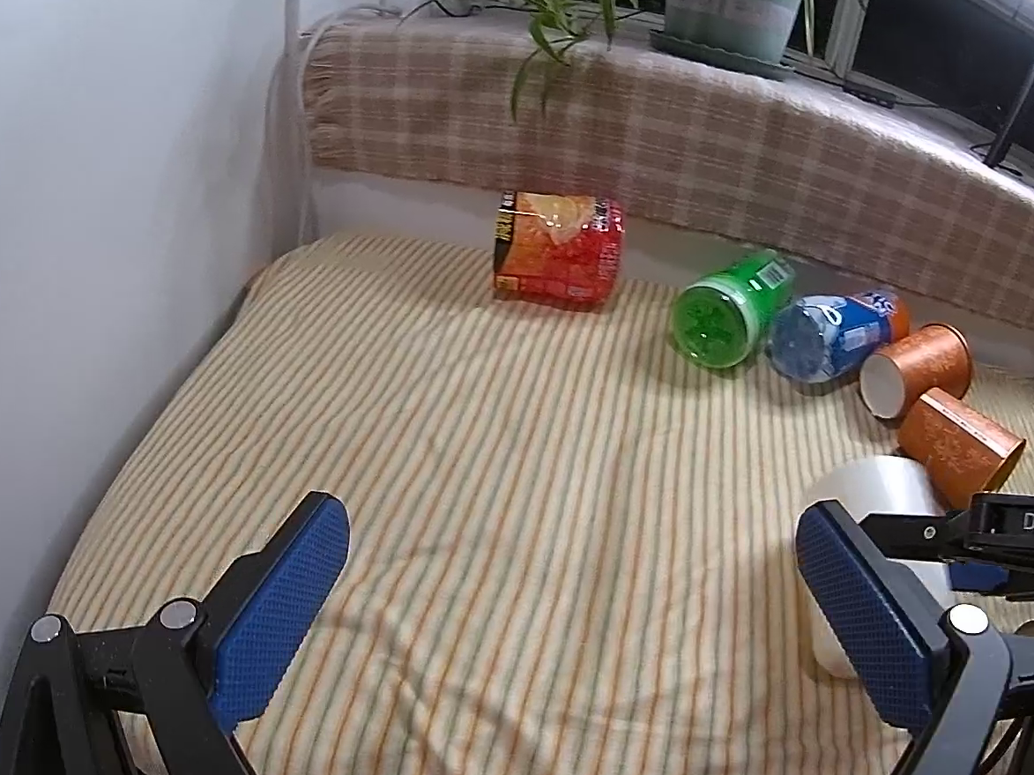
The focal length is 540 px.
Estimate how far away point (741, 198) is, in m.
0.424
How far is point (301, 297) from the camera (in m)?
0.403
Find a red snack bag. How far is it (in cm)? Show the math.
Pixel: (557, 245)
Endpoints: (495, 239), (620, 254)
Size in pixels = √((620 - 495)² + (254 - 239)²) = 126 px
Actual size ≈ 9.3 cm
Depth = focal length · actual size / size in pixels = 540 · 9.3 / 126 = 39.9 cm
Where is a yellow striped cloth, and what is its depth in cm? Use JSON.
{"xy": [557, 647], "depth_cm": 22.0}
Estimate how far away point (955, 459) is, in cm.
29.0
